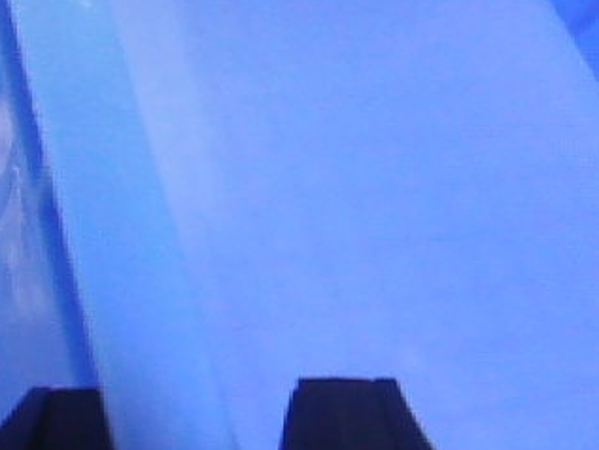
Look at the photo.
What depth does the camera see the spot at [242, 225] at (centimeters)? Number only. 32.3
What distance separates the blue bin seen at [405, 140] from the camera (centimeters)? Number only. 36.1
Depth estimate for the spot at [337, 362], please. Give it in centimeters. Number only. 31.0
